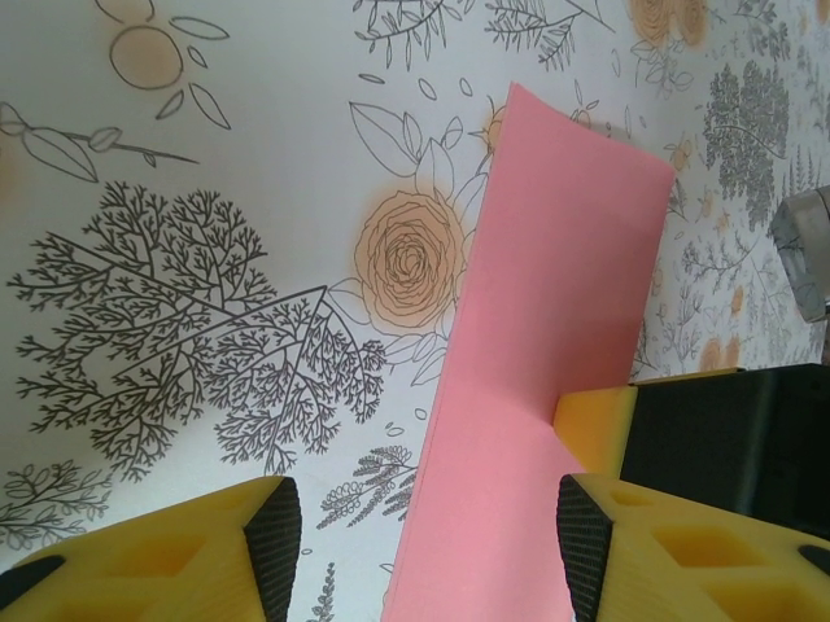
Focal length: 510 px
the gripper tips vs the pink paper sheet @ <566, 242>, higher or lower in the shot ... lower
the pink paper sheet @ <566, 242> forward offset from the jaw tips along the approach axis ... 0.112 meters
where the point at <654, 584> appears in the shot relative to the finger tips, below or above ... below
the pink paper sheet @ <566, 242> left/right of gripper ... right
